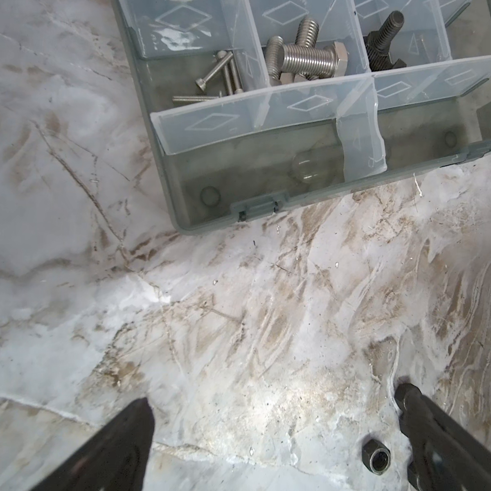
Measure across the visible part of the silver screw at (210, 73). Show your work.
Real size: about 3.3 cm
Endpoints: (199, 87), (227, 53)
Size in pixels = sqrt((227 - 199)^2 + (87 - 53)^2) = 44 px
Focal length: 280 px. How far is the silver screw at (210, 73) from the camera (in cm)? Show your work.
Distance = focal length * real size / size in pixels = 280 * 3.3 / 44 = 21.0 cm
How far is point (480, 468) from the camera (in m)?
0.062
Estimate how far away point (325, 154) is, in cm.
24.0
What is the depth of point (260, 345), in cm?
22.0
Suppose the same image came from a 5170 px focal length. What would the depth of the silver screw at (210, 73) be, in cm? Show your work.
Distance = focal length * real size / size in pixels = 5170 * 3.3 / 44 = 387.8 cm
